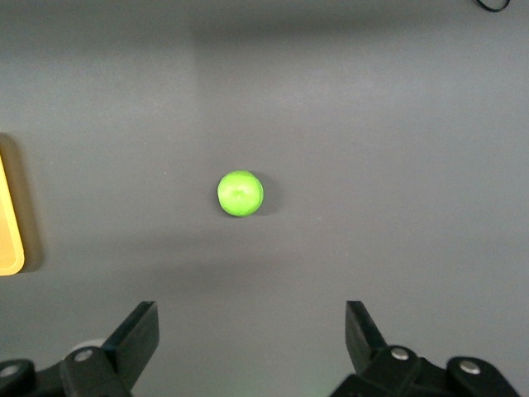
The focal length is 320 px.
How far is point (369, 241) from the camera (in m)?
0.60
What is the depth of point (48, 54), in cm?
54.1
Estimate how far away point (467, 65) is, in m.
0.54
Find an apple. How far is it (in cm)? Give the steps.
Pixel: (240, 193)
Opposite edges: (216, 193), (264, 193)
Size in the image = 264 − 216 = 48 px
True size ≈ 7.8 cm
Distance = focal length × true size / size in the image = 320 × 7.8 / 48 = 52.0 cm
